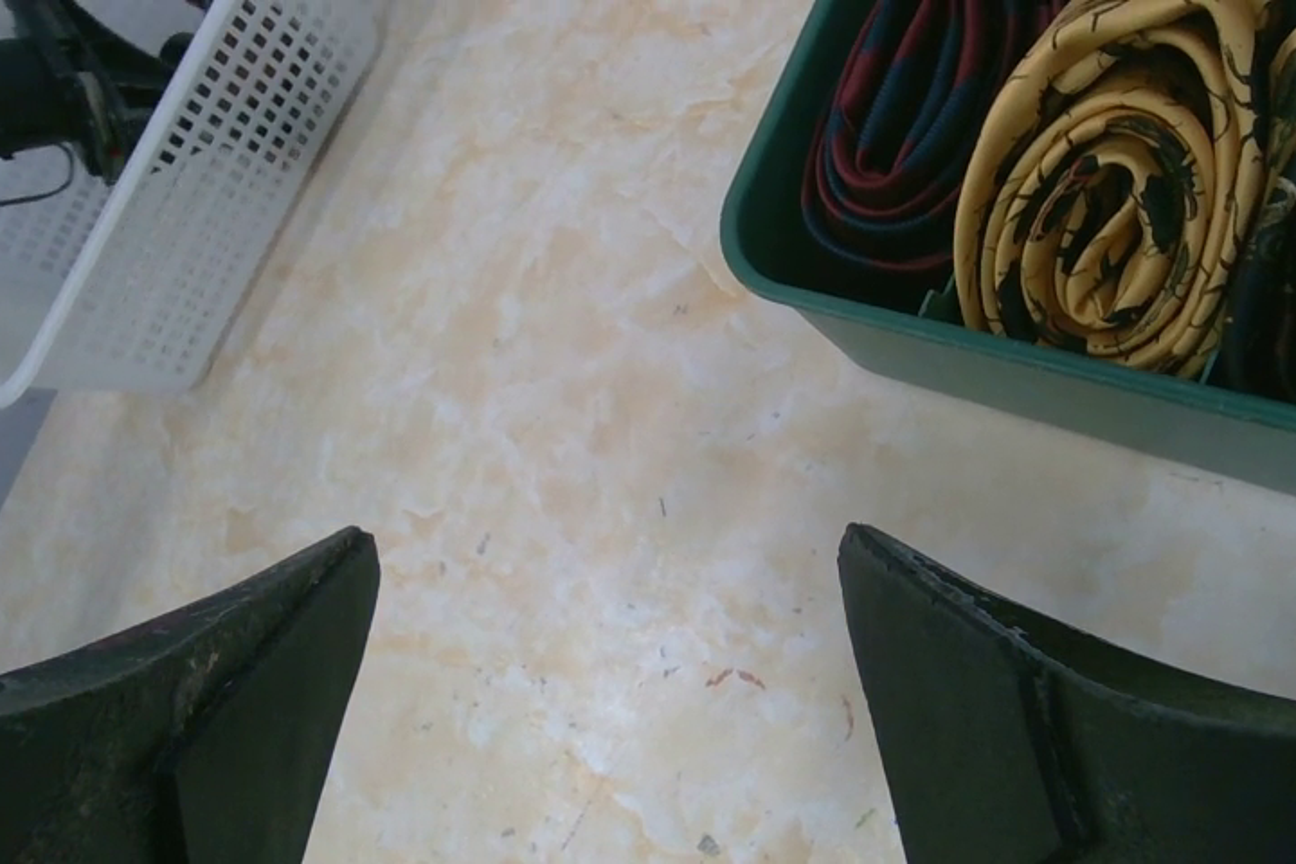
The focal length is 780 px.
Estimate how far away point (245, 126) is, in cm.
44.7
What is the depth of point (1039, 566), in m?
0.23
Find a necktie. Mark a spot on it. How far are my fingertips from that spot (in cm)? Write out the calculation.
Where the fingertips would meet: at (608, 545), depth: about 14.9 cm
Necktie: at (1113, 188), depth: about 18.5 cm
Forward = object depth - fingertip depth = 18.5 - 14.9 = 3.6 cm
Right of the fingertips: about 12.0 cm
Down from the fingertips: about -8.0 cm
Straight-line distance = sqrt(forward^2 + right^2 + down^2) = sqrt(3.6^2 + 12.0^2 + (-8.0)^2) = 14.9 cm
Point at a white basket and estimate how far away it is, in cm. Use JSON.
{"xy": [85, 283], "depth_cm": 40.9}
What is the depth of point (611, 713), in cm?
29.0
